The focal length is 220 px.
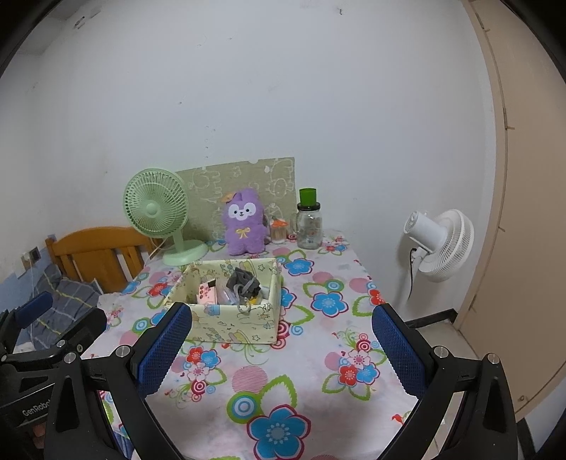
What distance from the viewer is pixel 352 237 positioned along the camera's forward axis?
82.7 centimetres

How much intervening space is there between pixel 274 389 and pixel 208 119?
774 millimetres

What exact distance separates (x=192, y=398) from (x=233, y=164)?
684 millimetres

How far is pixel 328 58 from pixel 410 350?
83.6 centimetres

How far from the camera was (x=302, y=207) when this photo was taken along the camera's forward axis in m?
0.644

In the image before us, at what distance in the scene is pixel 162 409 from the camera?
0.226 metres

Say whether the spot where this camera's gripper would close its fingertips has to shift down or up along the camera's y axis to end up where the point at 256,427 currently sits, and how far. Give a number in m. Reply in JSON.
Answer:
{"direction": "down", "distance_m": 0.216}

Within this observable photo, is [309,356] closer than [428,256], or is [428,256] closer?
[309,356]

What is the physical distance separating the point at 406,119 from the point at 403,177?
0.780 feet

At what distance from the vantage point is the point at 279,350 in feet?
1.135

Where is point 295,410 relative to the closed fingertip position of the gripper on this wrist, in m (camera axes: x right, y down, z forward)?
(0.019, 0.200, 0.110)

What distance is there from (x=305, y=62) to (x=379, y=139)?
381 mm

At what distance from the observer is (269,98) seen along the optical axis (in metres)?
0.612

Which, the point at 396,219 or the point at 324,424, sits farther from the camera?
the point at 396,219

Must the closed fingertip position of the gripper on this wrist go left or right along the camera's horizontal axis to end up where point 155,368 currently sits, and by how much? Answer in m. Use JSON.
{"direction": "left", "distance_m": 0.051}

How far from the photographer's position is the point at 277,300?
38.5 centimetres

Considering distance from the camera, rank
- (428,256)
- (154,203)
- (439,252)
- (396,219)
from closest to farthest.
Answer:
(154,203) → (439,252) → (428,256) → (396,219)

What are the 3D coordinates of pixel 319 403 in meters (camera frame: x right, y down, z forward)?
(0.054, 0.230, 0.246)

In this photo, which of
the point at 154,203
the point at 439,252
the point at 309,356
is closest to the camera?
the point at 309,356

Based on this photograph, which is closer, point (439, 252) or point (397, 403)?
point (397, 403)

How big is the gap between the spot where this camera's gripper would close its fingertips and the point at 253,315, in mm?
214

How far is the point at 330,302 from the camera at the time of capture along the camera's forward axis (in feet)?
1.480

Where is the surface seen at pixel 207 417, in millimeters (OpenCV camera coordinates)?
(-107, 253, 226)

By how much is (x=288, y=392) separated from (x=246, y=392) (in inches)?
2.56

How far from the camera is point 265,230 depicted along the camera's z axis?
70.6 centimetres

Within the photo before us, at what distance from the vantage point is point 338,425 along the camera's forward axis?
0.686 ft

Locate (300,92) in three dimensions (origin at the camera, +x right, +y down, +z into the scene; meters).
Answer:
(0.066, -0.502, 0.605)
